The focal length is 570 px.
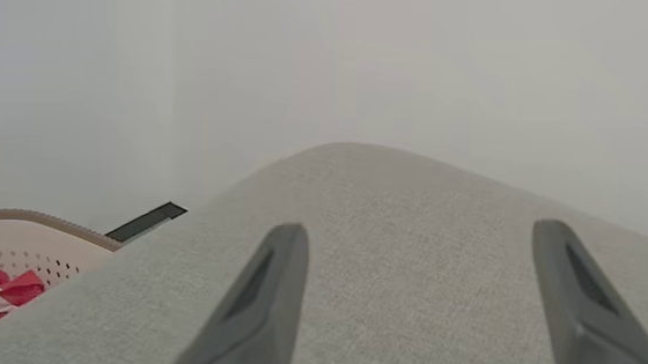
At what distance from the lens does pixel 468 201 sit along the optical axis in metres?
0.422

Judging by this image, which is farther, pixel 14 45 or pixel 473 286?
pixel 14 45

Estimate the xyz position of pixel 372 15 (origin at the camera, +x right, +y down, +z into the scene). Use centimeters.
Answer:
(5.4, -19.1, 64.2)

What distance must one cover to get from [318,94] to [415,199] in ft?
1.118

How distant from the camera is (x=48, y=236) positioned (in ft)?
2.416

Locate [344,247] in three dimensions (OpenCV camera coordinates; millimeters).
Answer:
(13, 42, 365)

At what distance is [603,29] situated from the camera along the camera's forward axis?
51.3cm

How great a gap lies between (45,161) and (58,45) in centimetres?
14.7

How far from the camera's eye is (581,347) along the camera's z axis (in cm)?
7.4

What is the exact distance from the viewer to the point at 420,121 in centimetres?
66.5

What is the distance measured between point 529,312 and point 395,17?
40.8 centimetres

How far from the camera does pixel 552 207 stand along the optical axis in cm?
43.0

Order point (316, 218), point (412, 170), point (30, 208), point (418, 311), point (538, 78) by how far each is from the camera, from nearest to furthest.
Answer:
1. point (418, 311)
2. point (316, 218)
3. point (412, 170)
4. point (538, 78)
5. point (30, 208)

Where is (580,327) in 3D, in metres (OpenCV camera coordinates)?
(0.035, 0.020, 0.074)

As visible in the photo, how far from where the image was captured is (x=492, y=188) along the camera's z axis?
1.453 ft

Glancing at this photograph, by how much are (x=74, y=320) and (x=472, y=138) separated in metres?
0.454

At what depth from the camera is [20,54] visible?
2.196ft

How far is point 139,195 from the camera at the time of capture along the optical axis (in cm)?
93.4

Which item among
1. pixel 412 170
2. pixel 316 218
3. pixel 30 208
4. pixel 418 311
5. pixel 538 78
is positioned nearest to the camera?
pixel 418 311

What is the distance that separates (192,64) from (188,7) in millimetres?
79

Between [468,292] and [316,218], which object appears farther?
[316,218]

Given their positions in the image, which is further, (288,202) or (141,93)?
(141,93)

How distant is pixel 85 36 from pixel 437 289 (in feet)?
1.899
